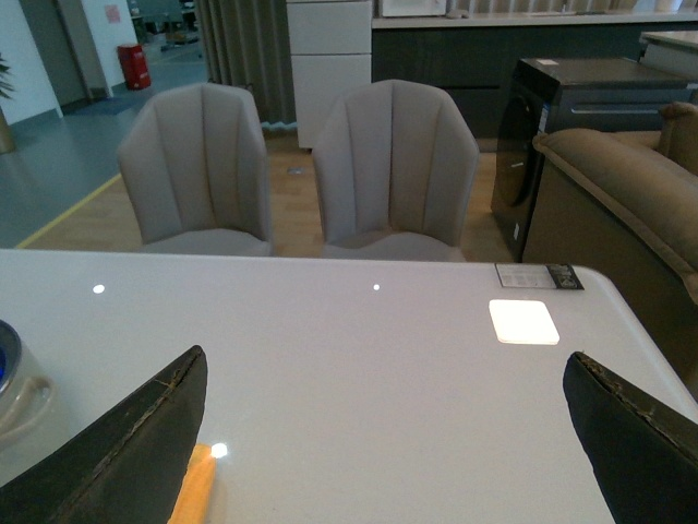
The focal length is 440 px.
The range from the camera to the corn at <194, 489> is 40.0 centimetres.
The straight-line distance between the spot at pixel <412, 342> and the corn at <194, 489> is 34.6 centimetres.
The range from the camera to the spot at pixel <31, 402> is 38.6 centimetres.
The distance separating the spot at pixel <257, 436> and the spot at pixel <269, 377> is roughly 9.4 centimetres.
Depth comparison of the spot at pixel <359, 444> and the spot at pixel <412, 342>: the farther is the spot at pixel <412, 342>.
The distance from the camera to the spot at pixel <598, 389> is 8.8 centimetres.
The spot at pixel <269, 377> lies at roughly 57.5 centimetres from the camera.
